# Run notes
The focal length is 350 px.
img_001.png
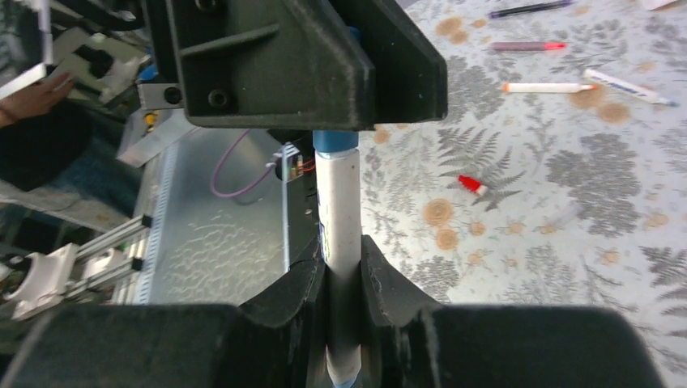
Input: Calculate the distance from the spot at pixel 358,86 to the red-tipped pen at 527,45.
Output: 0.560m
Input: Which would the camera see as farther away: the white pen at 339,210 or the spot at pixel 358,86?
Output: the white pen at 339,210
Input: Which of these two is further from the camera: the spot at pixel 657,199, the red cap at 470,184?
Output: the red cap at 470,184
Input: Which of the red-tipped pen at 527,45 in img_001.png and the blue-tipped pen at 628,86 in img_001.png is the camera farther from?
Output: the red-tipped pen
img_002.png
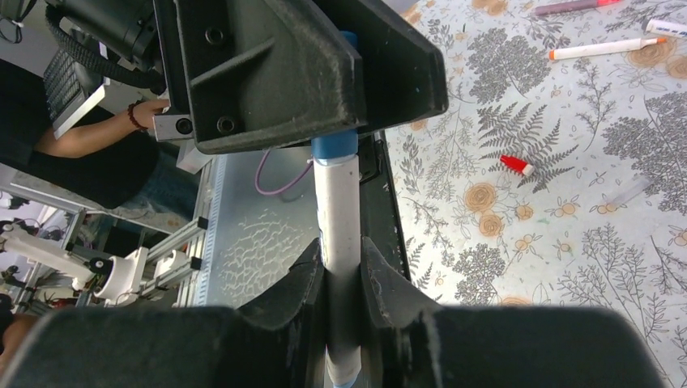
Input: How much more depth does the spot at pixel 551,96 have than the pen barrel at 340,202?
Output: 0.332m
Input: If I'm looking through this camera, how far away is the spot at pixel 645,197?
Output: 0.330m
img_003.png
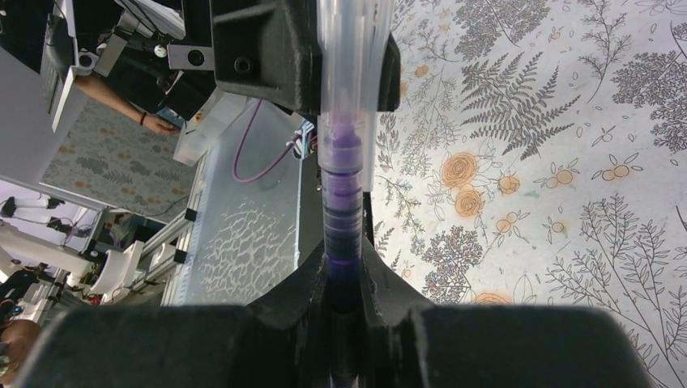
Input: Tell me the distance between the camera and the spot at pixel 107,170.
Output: 2.050m
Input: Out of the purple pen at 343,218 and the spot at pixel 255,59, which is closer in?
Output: the purple pen at 343,218
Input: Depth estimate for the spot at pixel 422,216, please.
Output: 0.363m
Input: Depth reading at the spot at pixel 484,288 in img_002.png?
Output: 0.390m
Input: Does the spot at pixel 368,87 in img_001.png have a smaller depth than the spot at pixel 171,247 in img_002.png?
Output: yes
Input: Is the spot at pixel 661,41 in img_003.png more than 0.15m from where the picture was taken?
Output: yes
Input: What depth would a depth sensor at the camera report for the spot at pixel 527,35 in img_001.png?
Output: 0.528m
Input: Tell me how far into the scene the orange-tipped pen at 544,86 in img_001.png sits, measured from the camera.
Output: 0.463m
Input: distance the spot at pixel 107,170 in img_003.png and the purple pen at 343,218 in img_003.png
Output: 2.423m
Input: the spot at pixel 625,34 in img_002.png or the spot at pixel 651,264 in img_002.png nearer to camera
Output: the spot at pixel 651,264 in img_002.png
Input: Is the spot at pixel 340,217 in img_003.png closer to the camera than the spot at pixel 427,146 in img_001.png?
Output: yes
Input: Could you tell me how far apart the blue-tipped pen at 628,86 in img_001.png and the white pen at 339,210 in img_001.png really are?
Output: 0.480m
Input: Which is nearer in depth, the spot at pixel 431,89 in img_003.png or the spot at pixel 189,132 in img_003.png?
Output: the spot at pixel 431,89 in img_003.png
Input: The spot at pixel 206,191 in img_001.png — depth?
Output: 0.755m
